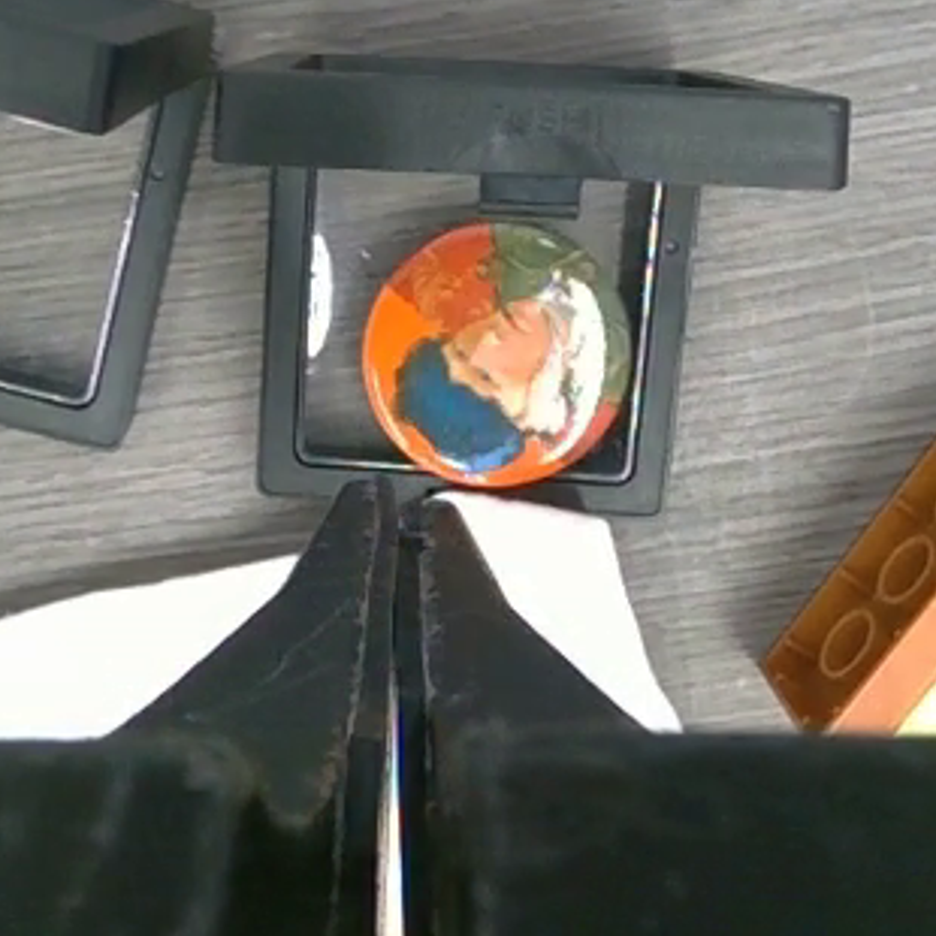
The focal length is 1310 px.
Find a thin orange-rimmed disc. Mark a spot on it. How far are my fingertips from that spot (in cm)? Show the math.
Where the fingertips would meet: at (396, 520), depth ≈ 14.9 cm
Thin orange-rimmed disc: at (499, 324), depth ≈ 21.2 cm
Ahead = object depth - fingertip depth = 21.2 - 14.9 = 6.3 cm
Right of the fingertips ≈ 1.5 cm
Down from the fingertips ≈ -2.5 cm
Distance = √(ahead² + right² + down²) = √(6.3² + 1.5² + (-2.5)²) = 6.9 cm
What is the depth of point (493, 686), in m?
0.09
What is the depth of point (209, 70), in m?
0.21
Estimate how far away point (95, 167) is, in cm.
21.7
